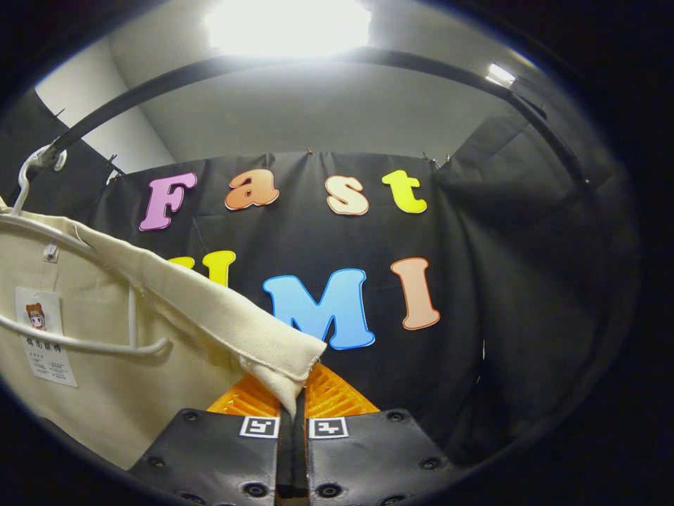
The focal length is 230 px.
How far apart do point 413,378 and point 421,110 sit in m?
2.673

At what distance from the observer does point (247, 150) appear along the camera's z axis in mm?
2227

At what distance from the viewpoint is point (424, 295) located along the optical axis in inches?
28.16

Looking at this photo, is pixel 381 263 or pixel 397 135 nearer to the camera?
pixel 381 263

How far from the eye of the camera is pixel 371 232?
2.637ft

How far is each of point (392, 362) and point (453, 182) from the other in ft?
2.937

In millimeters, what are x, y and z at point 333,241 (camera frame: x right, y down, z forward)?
(-12, -44, 761)

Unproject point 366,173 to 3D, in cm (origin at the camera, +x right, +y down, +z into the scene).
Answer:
(14.9, -40.6, 96.7)

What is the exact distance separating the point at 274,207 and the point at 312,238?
0.205 m

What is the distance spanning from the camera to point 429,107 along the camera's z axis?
1840mm

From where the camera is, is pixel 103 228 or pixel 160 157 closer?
pixel 103 228

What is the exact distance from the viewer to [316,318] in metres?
0.631

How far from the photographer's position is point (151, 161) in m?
1.589

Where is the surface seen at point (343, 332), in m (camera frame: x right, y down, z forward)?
(0.027, 0.262, 0.625)

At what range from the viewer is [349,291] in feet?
2.247

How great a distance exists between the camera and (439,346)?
2.141 ft

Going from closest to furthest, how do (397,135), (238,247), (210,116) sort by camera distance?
(238,247) → (210,116) → (397,135)

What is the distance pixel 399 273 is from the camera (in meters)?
0.739

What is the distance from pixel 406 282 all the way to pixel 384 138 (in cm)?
230.5

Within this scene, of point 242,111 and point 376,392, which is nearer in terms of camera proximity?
point 376,392

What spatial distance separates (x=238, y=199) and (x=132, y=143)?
192.4 centimetres

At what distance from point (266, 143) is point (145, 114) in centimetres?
152.5

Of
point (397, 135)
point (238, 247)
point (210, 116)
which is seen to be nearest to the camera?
point (238, 247)
